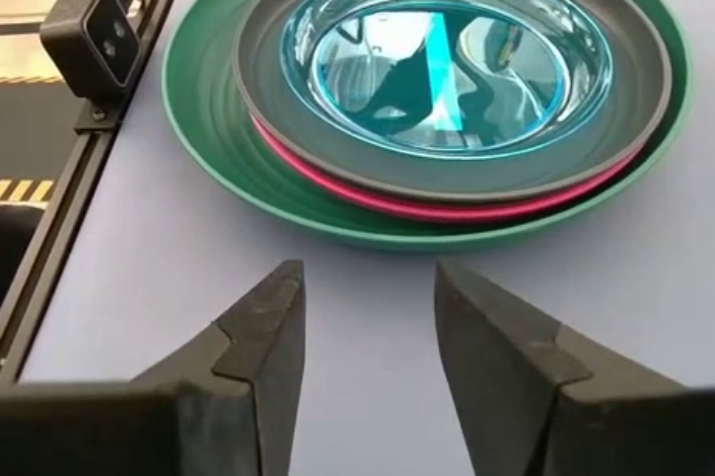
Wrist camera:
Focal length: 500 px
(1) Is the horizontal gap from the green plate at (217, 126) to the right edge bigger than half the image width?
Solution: Yes.
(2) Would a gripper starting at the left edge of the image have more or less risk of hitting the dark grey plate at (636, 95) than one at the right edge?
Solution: Less.
